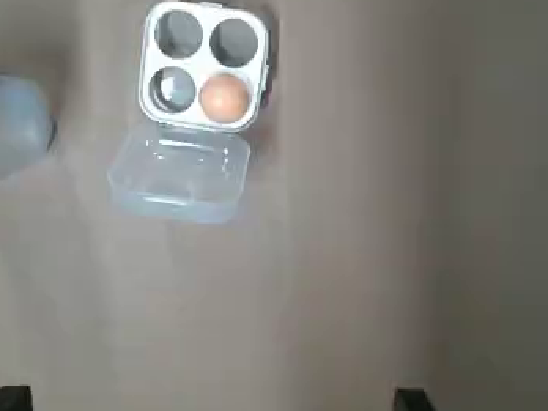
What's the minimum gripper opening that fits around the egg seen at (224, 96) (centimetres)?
4.0 cm.

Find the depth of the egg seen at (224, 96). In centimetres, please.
49.8 cm.

